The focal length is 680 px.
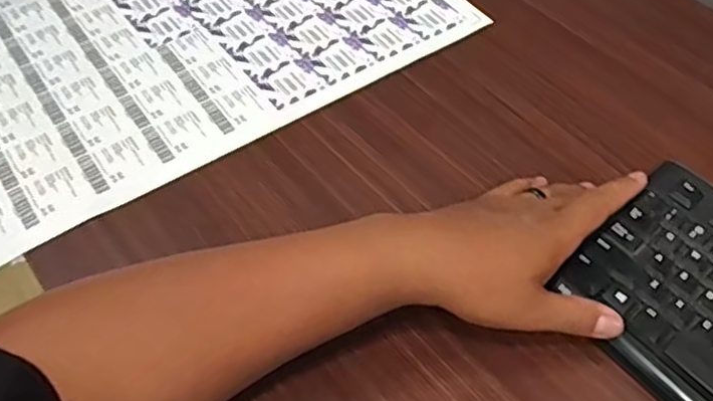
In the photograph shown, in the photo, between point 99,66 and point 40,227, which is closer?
point 40,227

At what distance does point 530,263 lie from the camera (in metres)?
0.381

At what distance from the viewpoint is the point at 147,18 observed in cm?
63.5

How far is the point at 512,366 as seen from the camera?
0.406 m

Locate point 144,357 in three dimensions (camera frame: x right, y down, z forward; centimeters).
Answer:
(-10.5, 7.8, 35.2)

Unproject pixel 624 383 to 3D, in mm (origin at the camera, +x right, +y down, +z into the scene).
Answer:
(160, 109, 392)

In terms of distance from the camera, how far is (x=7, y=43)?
617 mm

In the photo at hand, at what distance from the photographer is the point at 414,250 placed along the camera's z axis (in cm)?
36.8

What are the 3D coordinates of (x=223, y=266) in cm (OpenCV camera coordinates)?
(-6.9, 3.5, 36.8)

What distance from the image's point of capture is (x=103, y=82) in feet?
1.888

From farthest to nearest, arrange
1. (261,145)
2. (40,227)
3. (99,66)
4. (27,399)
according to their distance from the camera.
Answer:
(99,66) > (261,145) > (40,227) > (27,399)

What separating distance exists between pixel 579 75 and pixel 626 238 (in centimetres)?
21.0

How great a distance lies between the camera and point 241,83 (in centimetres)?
57.2

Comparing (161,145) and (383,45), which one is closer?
(161,145)

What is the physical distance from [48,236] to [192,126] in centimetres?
13.1

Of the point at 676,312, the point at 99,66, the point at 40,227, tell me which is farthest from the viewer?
the point at 99,66

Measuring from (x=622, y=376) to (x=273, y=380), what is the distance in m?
0.208

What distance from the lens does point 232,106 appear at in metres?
0.561

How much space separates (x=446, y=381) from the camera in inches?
15.82

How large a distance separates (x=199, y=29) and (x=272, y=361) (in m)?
0.350

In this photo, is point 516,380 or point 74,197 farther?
point 74,197

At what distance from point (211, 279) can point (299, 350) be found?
6.5cm

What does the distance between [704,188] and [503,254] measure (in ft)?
0.608
